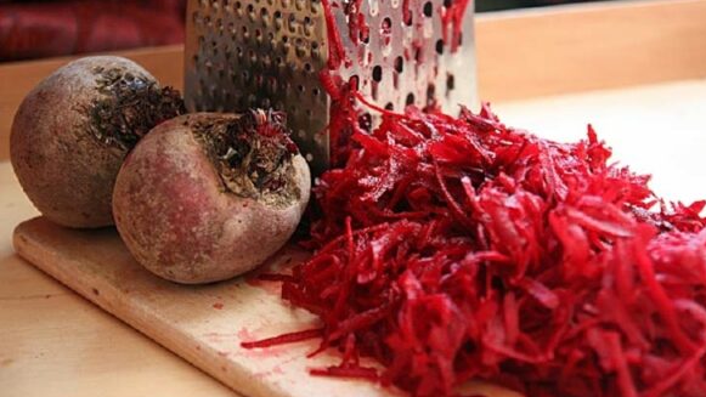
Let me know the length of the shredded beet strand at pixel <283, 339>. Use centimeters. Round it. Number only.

3

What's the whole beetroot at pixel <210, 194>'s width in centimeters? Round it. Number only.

7

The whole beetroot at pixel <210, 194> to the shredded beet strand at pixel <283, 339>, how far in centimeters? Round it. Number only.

6

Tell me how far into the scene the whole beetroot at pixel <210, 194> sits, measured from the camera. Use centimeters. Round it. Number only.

63

